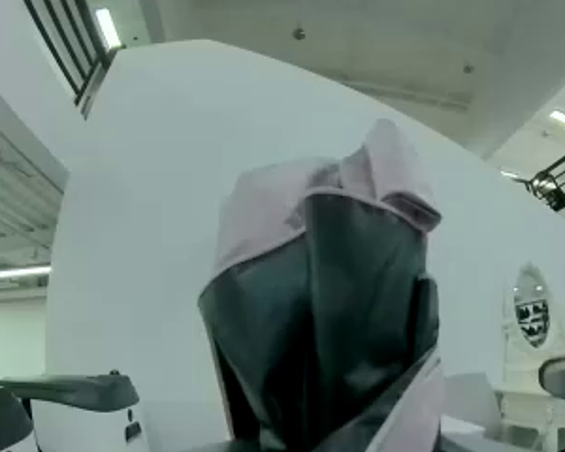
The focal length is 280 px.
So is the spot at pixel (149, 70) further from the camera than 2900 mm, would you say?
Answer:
no
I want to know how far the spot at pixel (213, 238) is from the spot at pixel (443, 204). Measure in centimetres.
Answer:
148.9 cm
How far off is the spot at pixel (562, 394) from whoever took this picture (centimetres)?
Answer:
10.8 cm
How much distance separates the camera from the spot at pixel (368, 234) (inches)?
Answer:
3.2 in
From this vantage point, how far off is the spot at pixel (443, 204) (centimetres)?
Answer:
176.4 cm
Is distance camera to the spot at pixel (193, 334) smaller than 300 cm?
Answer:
yes
